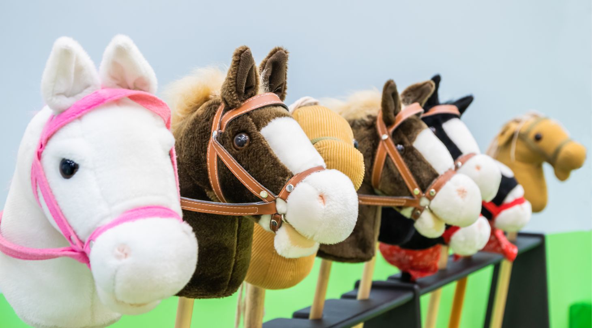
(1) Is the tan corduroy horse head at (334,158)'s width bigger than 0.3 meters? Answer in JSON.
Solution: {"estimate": false}
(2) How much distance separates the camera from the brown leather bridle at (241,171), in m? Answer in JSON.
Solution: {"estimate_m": 1.17}
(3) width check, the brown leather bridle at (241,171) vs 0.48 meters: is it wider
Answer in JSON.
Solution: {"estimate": false}
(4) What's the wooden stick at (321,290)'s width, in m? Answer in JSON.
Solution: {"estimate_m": 0.02}
